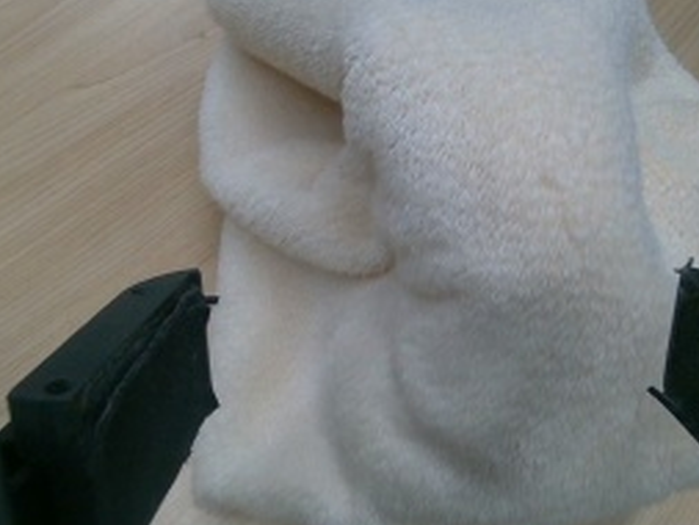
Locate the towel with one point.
<482, 145>
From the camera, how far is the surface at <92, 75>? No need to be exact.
10 in
